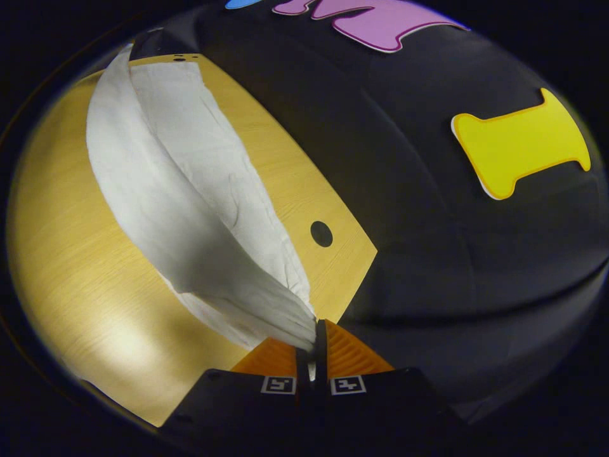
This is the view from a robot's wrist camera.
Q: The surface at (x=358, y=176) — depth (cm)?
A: 42.1 cm
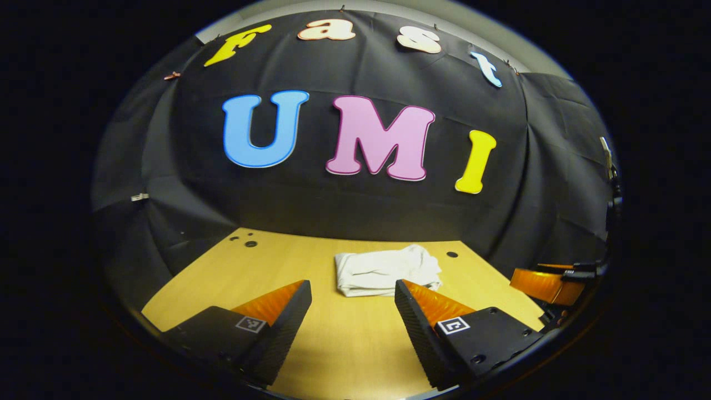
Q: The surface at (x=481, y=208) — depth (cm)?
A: 69.5 cm
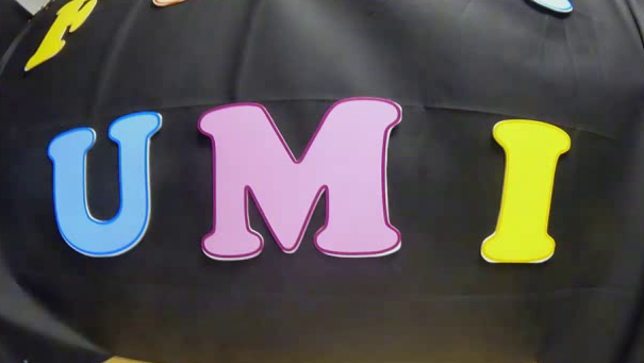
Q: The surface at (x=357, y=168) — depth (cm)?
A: 60.5 cm
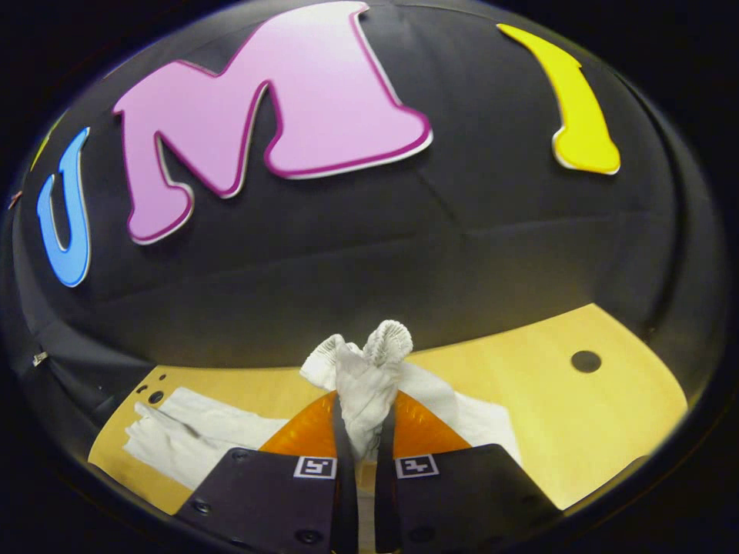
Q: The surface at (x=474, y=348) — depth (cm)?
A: 31.3 cm
